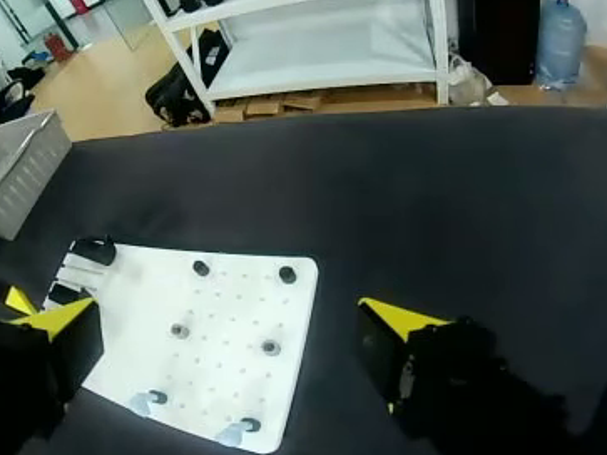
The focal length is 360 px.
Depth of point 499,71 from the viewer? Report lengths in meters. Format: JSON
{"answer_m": 1.27}
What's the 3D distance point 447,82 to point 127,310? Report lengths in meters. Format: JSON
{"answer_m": 1.42}
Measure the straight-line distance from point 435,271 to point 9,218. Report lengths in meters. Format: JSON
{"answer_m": 0.57}
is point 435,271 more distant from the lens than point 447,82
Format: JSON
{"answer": false}
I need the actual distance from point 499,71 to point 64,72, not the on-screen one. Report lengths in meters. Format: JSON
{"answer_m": 4.08}
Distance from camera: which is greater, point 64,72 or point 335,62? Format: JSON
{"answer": "point 64,72"}
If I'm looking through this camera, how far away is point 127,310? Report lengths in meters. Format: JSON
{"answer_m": 0.30}
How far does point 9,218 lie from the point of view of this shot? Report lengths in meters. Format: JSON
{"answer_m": 0.40}
